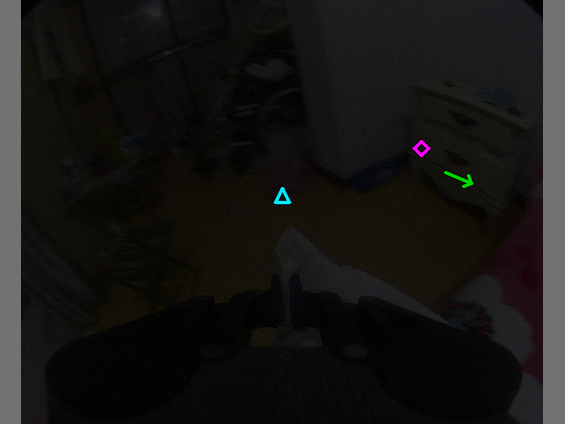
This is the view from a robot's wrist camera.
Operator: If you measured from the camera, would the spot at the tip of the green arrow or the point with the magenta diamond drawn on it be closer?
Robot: the spot at the tip of the green arrow
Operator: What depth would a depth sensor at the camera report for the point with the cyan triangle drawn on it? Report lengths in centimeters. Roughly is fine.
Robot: 127 centimeters
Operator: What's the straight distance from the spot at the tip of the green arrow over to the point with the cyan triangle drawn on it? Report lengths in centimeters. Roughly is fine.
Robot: 94 centimeters
